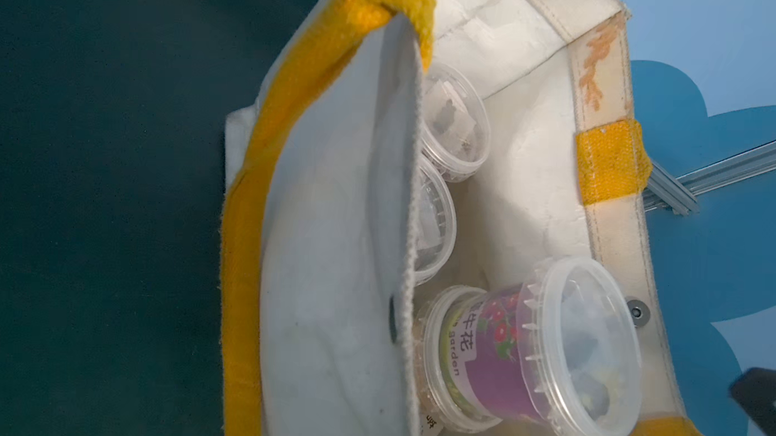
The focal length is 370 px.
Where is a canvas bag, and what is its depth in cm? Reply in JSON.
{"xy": [525, 18], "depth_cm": 18.0}
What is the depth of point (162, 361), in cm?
23.1
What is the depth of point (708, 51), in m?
0.54
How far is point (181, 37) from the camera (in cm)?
28.2
